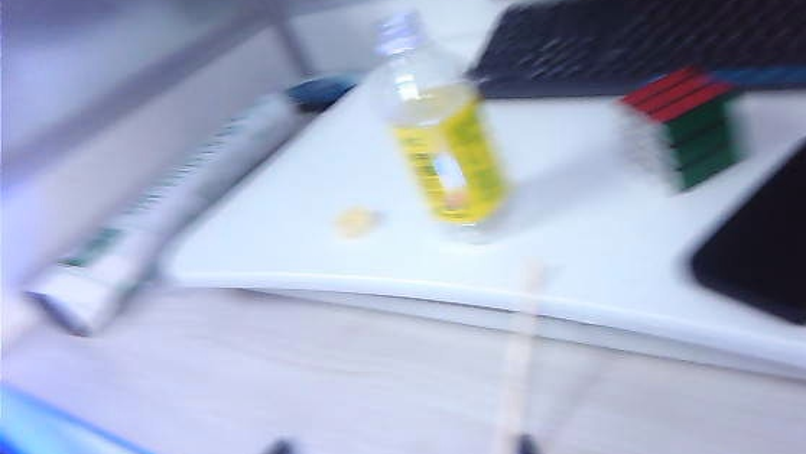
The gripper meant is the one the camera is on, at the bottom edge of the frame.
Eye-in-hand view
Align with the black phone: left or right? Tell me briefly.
Right, judging by the image.
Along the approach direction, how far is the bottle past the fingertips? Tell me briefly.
It's 337 mm.
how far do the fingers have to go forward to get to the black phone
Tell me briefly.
239 mm from the fingertips.
